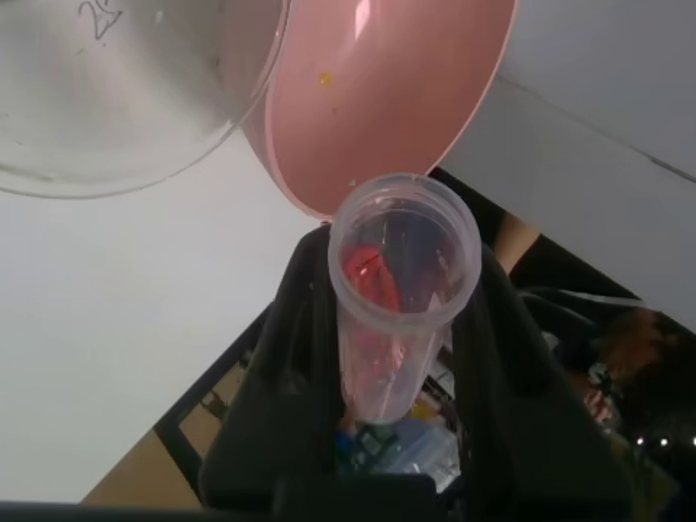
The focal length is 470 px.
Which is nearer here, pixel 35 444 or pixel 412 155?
pixel 412 155

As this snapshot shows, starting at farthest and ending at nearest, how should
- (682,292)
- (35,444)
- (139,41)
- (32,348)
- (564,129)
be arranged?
(682,292)
(564,129)
(35,444)
(32,348)
(139,41)

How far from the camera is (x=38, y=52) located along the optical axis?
16.8 cm

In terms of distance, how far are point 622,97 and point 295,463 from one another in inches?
13.77

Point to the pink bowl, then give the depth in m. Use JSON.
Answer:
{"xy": [384, 87], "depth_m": 0.270}

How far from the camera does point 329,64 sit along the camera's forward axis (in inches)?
10.06

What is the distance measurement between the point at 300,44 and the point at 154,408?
11.04 inches

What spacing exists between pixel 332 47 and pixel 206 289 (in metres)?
0.17

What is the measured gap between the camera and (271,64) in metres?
0.15

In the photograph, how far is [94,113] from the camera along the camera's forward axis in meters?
0.20

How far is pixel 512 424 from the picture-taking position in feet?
0.24

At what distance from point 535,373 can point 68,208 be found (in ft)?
0.69

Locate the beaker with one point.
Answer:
(51,87)

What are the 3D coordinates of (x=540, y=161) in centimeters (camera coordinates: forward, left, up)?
(48.3, -19.8, 10.2)

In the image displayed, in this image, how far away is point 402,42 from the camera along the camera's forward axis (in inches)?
10.14

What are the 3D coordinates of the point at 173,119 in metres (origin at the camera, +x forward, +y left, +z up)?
(0.222, 0.082, 0.066)

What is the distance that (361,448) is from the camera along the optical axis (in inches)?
31.80

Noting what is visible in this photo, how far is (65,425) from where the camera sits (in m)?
0.30

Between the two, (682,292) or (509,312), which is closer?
(509,312)
